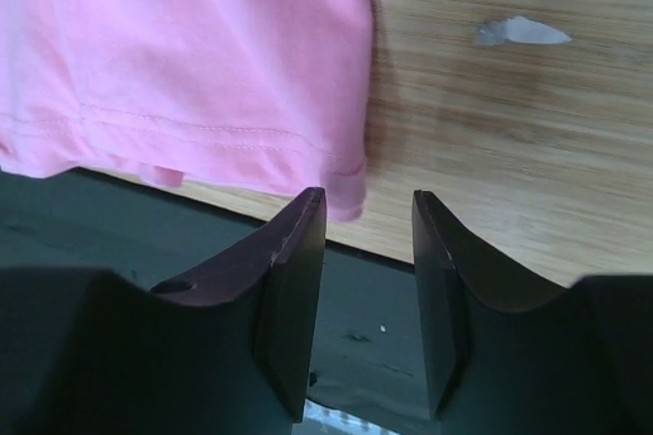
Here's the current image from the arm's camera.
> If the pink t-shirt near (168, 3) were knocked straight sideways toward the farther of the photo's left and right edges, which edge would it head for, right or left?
Right
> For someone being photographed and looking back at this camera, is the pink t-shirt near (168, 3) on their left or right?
Right
